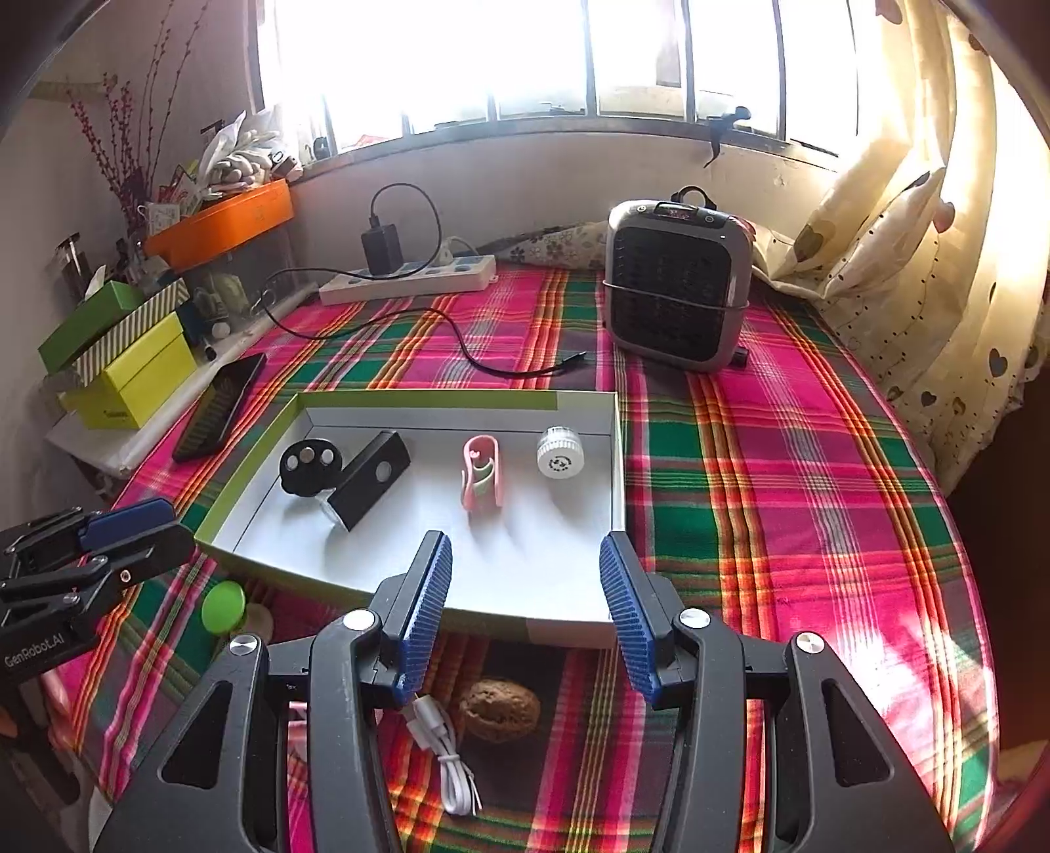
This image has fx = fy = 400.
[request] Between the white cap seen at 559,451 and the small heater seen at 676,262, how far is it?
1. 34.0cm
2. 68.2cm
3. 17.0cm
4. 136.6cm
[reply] 3. 17.0cm
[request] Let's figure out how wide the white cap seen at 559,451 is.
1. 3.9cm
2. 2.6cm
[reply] 2. 2.6cm
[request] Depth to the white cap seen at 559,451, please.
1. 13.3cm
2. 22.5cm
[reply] 2. 22.5cm
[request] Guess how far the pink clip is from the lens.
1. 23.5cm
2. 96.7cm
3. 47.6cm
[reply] 1. 23.5cm
